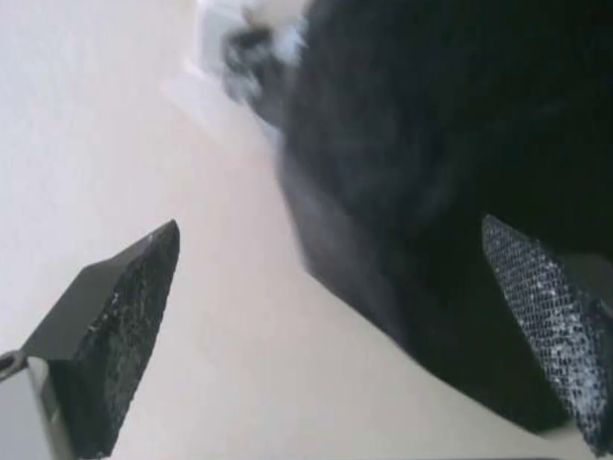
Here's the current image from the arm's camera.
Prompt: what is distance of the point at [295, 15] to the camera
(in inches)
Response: It's roughly 12.2 in from the lens.

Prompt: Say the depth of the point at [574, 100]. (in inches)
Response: Somewhere near 9.4 in.

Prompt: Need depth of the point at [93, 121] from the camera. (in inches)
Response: 17.4 in from the camera.

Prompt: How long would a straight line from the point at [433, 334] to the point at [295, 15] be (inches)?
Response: It's about 9.8 in.

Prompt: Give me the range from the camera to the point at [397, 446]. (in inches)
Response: 18.7 in.

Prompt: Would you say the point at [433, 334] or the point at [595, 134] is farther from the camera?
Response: It's the point at [433, 334].

